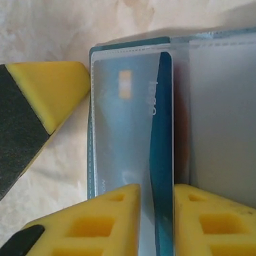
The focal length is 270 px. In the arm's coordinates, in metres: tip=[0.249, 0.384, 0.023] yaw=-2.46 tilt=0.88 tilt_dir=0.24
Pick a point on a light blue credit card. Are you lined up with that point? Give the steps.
Light blue credit card: at (121, 121)
Spot straight below the gripper: (170, 191)
Gap right in the picture ≈ -0.034 m
Gap up in the picture ≈ 0.021 m
Picture right, in the arm's axes = (cos(yaw), sin(yaw)) = (cos(-2.46), sin(-2.46)) = (-0.777, -0.630)
Picture up, in the arm's axes = (-sin(yaw), cos(yaw)) = (0.630, -0.777)
Move = gap right × picture right + gap up × picture up = -0.034 × (-0.777, -0.630) + 0.021 × (0.630, -0.777) = (0.040, 0.005) m
Goal = tip + move = (0.249, 0.384) + (0.040, 0.005) = (0.289, 0.389) m
Distance to move = √(0.040² + 0.005²) = 0.040 m
Lined up (within 0.02 m)? 0.040 ≥ 0.02, so no
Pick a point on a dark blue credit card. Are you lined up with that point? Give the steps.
Dark blue credit card: at (162, 114)
Spot straight below the gripper: (170, 191)
Gap right in the picture ≈ -0.006 m
Gap up in the picture ≈ 0.028 m
Picture right, in the arm's axes = (cos(yaw), sin(yaw)) = (cos(-2.46), sin(-2.46)) = (-0.777, -0.630)
Picture up, in the arm's axes = (-sin(yaw), cos(yaw)) = (0.630, -0.777)
Move = gap right × picture right + gap up × picture up = -0.006 × (-0.777, -0.630) + 0.028 × (0.630, -0.777) = (0.022, -0.018) m
Goal = tip + move = (0.249, 0.384) + (0.022, -0.018) = (0.271, 0.366) m
Distance to move = √(0.022² + (-0.018)²) = 0.028 m
Lined up (within 0.02 m)? 0.028 ≥ 0.02, so no
